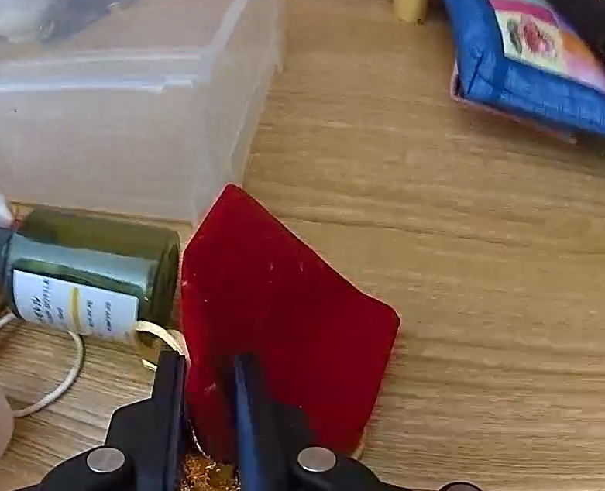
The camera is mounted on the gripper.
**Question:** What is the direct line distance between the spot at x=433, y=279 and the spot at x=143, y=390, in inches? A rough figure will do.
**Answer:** about 5in

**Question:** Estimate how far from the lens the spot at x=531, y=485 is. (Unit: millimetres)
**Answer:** about 136mm

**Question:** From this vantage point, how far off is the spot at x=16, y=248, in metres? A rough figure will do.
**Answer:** about 0.14m

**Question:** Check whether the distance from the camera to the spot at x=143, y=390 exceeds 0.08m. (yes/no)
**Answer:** yes

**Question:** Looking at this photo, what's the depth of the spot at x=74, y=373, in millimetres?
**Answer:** about 154mm

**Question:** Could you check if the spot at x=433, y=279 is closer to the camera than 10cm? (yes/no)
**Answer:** no

